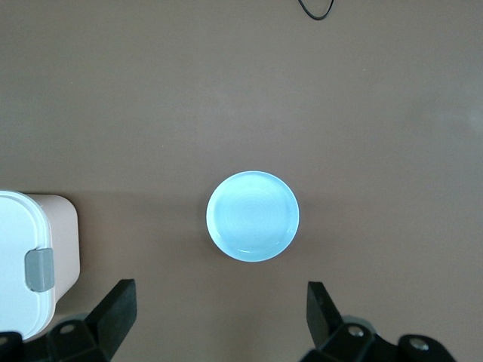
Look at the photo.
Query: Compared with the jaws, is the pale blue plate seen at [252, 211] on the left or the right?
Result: right
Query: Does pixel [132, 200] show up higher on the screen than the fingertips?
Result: yes
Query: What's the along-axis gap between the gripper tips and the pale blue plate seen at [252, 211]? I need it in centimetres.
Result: 42.2
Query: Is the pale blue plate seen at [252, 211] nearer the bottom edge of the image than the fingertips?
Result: no
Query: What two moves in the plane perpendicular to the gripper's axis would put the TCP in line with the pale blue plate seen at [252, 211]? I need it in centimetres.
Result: 3.3 right, 4.9 down
